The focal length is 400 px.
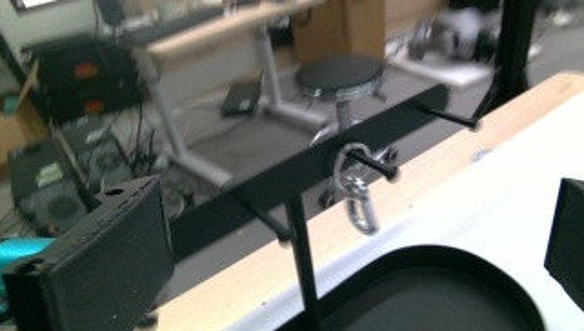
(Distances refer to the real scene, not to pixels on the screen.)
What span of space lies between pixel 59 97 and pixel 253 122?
3.892ft

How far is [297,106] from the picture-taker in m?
2.252

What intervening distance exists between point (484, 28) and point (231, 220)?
2.537 meters

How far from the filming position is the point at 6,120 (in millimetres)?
1975

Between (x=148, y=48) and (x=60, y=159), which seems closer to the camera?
(x=148, y=48)

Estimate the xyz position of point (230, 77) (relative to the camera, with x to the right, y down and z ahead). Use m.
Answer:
(-0.295, -0.427, 1.941)

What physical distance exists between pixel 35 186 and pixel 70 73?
1394 mm

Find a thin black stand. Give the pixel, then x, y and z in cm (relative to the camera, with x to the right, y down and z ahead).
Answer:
[301, 260], at (0.7, 6.4, 26.6)

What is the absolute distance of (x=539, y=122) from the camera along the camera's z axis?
556 millimetres

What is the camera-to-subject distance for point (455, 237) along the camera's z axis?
0.402m

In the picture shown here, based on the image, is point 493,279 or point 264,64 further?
point 264,64

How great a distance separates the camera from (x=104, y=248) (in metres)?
0.067

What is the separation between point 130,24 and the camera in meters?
1.527

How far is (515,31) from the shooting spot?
4.260 ft

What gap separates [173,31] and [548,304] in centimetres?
133.8

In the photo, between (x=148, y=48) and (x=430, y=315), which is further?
(x=148, y=48)

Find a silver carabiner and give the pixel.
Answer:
[355, 191]

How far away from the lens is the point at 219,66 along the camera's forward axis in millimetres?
1893

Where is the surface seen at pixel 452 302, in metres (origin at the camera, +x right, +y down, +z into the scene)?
(0.141, 0.121, 0.337)
